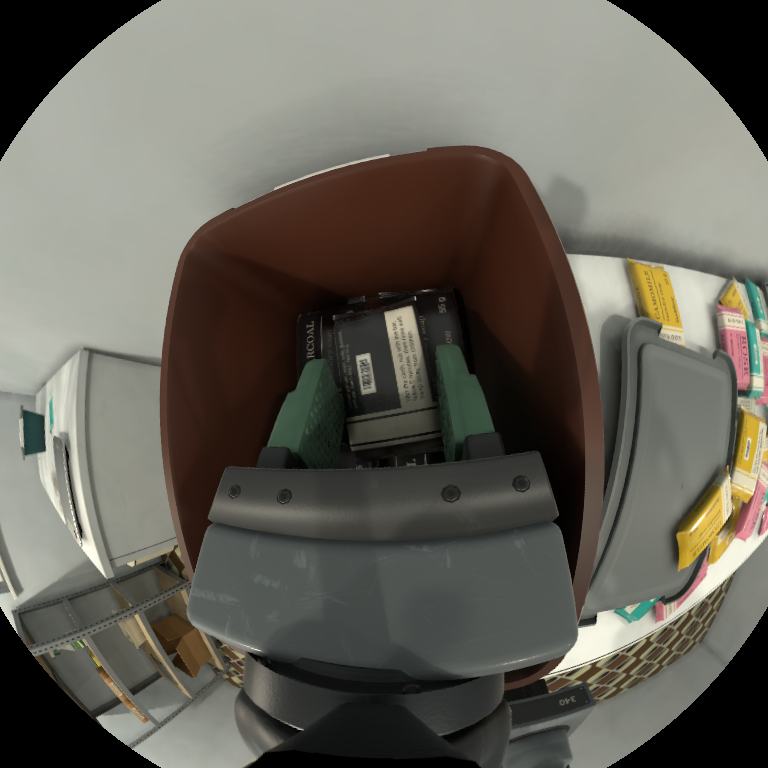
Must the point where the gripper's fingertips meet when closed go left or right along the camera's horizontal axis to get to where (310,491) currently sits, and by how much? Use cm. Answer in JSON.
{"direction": "left", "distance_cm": 2.0}

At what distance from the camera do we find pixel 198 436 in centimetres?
10.3

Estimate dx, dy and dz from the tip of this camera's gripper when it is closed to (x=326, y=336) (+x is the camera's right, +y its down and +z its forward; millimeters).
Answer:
(-39, -30, 40)

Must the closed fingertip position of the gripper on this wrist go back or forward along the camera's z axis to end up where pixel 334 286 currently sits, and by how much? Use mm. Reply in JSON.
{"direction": "forward", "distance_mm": 33}

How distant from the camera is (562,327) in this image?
6.4 centimetres

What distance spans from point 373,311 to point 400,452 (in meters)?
0.080

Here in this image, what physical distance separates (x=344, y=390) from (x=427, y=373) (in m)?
0.044

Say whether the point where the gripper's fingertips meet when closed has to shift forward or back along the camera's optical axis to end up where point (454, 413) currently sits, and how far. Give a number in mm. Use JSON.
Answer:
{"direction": "back", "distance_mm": 46}

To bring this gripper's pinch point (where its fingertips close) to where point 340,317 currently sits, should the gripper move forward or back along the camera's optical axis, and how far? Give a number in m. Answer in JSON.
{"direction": "forward", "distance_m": 0.022}

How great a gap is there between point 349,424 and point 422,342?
57 millimetres

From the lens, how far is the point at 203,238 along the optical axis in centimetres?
10.1

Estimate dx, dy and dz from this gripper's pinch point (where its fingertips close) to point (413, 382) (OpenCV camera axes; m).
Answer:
(0.014, 0.000, 0.003)

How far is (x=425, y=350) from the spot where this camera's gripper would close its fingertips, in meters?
0.027

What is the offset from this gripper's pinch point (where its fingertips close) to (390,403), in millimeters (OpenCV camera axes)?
(2, 11, 3)

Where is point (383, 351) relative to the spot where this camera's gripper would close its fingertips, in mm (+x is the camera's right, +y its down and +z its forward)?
(-1, -16, 8)

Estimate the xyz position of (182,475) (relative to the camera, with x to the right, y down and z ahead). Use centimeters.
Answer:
(-9.0, 4.1, 9.1)

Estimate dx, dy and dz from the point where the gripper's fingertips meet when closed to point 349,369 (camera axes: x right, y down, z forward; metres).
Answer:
(-0.019, -0.007, 0.010)

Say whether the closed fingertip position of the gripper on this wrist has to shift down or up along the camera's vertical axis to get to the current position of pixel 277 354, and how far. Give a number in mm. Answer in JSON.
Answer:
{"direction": "up", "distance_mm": 19}

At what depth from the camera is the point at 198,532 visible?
90mm

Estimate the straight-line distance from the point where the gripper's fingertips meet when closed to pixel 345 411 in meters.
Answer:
0.028
